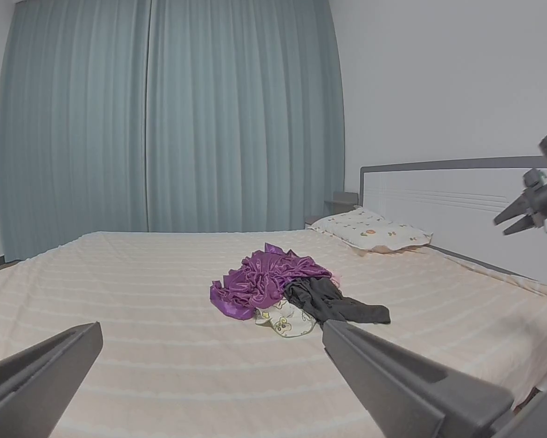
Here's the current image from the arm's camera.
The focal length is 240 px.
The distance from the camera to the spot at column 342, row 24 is 1.81 m.
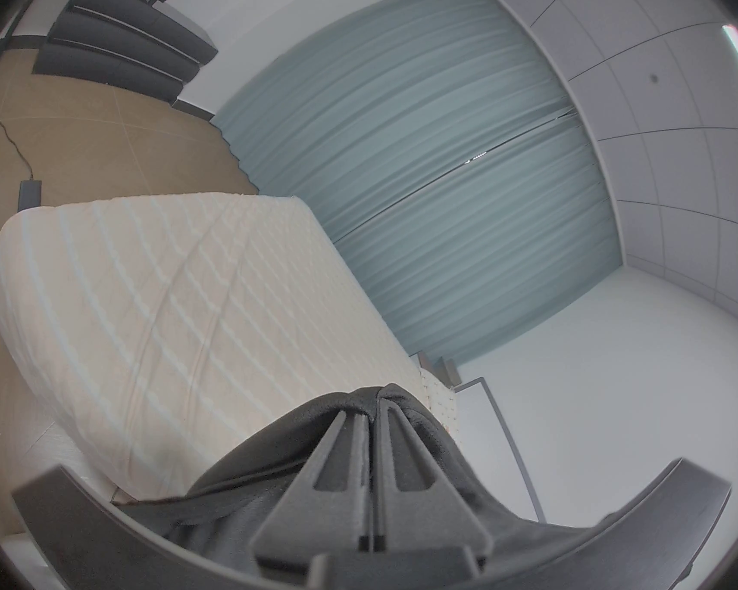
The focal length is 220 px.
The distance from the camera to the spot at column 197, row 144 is 1.20 m.
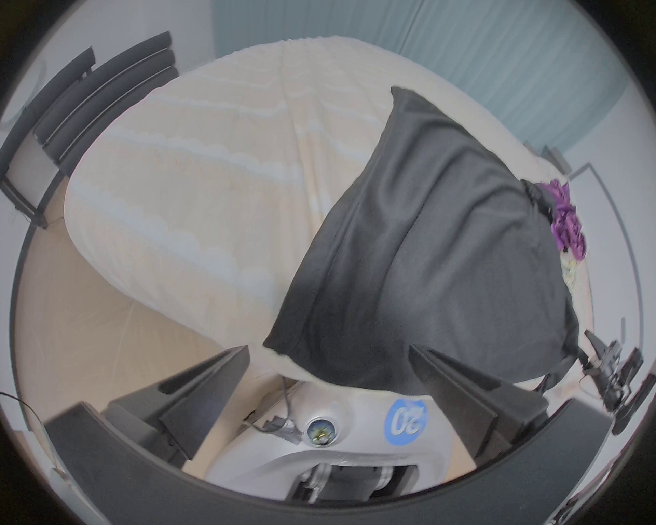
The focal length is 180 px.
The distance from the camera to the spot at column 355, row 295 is 0.10 m.
